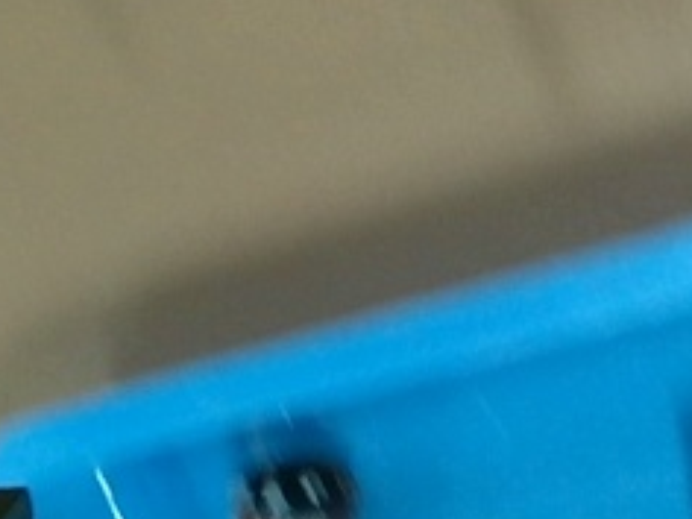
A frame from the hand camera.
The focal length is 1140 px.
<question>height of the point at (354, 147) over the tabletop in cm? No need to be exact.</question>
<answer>Around 0 centimeters.</answer>
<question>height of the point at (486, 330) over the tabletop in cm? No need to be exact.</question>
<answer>Around 3 centimeters.</answer>
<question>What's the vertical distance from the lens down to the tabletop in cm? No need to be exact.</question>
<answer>Around 25 centimeters.</answer>
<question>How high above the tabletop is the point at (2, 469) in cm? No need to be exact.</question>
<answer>Around 3 centimeters.</answer>
